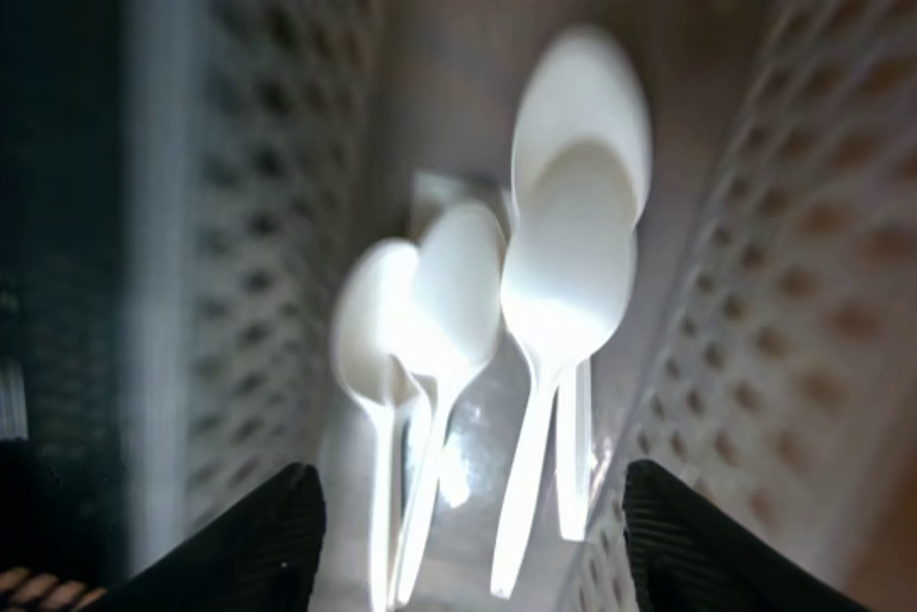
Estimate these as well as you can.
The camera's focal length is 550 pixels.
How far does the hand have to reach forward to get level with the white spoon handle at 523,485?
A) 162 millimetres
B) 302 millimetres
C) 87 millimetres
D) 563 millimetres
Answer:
C
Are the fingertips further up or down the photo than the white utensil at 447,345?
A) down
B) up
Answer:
A
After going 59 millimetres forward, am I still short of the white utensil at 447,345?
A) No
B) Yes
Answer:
B
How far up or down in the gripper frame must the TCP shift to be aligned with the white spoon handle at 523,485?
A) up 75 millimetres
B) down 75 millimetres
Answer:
B
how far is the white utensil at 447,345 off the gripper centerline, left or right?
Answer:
left 5 millimetres
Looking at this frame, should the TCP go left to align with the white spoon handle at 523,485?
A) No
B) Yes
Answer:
A
